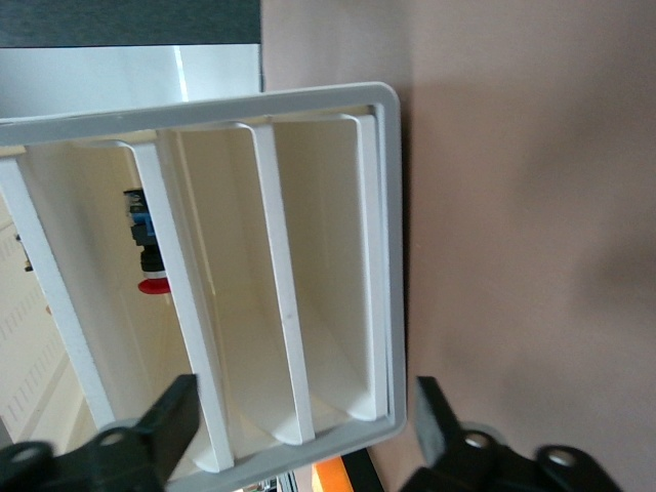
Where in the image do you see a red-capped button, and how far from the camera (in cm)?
column 147, row 252, 28 cm
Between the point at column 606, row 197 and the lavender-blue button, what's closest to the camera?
No lavender-blue button in view, so I can't say.
